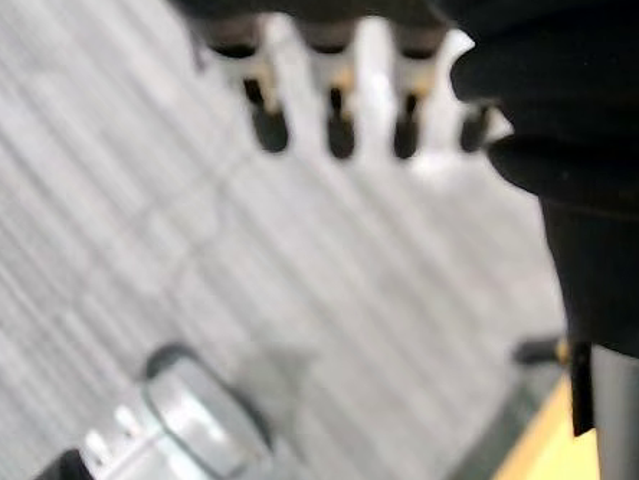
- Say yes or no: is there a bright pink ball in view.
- No
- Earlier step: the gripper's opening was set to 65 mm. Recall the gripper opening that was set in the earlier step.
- 65 mm
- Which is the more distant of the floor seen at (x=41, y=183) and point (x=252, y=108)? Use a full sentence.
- Seen from the camera, of the floor seen at (x=41, y=183) and point (x=252, y=108) the further one is the floor seen at (x=41, y=183).
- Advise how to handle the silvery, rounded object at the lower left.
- Approach it slowly and avoid bumping it, since its surface is blurry and its exact shape is hard to make out.
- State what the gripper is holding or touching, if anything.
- Nothing that can be seen
